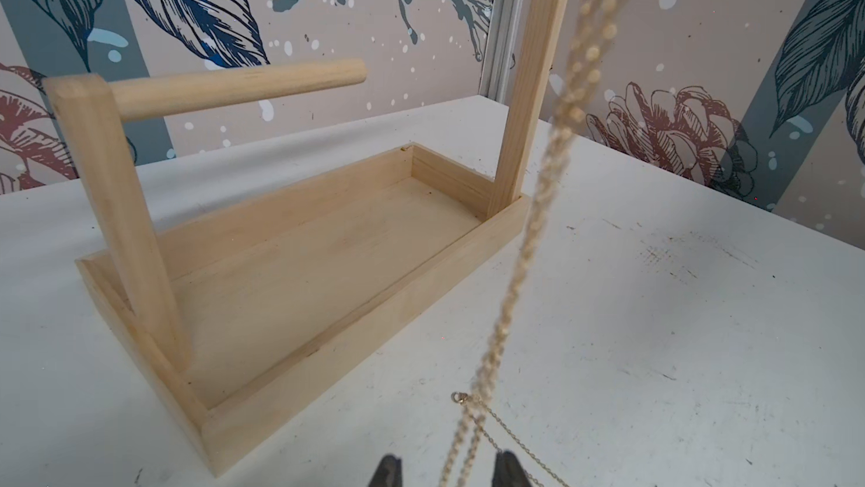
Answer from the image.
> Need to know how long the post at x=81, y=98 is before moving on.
Best guess, 146 mm.
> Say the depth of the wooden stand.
272 mm, roughly.
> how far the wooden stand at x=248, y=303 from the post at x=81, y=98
Roughly 158 mm.
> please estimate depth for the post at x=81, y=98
Somewhere near 140 mm.
